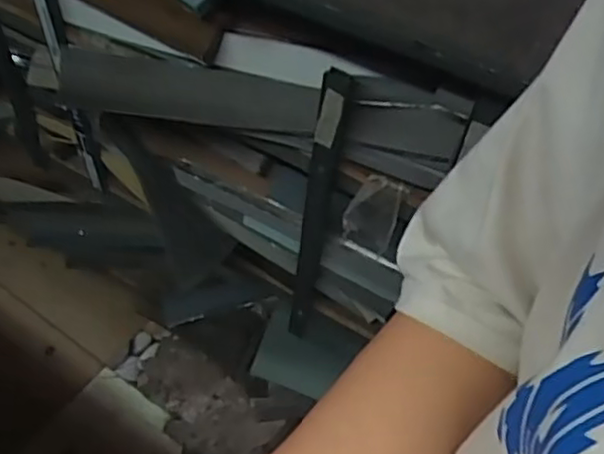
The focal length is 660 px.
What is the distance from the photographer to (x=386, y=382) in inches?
12.68

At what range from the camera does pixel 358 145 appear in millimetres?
737

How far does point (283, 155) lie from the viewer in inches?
32.82

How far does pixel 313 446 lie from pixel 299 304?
0.725m

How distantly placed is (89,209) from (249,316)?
18.25 inches

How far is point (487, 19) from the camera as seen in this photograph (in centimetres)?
55.8

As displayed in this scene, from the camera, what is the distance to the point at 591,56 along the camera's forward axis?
254mm

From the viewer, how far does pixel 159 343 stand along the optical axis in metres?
1.480

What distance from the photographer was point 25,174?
1524 millimetres

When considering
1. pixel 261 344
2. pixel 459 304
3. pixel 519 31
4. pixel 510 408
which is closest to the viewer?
pixel 510 408

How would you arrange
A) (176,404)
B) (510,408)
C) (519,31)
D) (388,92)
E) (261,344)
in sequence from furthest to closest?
1. (176,404)
2. (261,344)
3. (388,92)
4. (519,31)
5. (510,408)

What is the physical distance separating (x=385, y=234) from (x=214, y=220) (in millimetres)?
317

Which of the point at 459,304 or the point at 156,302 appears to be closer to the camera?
the point at 459,304

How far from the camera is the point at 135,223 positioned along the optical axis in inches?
54.56

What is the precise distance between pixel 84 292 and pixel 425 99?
1108 mm

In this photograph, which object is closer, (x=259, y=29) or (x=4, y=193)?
(x=259, y=29)

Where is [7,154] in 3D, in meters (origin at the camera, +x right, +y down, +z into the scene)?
(-0.677, -0.166, 1.487)

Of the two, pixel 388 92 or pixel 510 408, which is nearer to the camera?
pixel 510 408

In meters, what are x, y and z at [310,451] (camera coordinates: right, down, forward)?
(0.004, 0.102, 0.300)

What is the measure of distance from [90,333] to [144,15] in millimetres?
881

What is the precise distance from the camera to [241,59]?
2.584ft

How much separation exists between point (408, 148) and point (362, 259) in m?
0.210

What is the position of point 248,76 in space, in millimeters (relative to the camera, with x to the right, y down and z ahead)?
(-66, -183, 799)
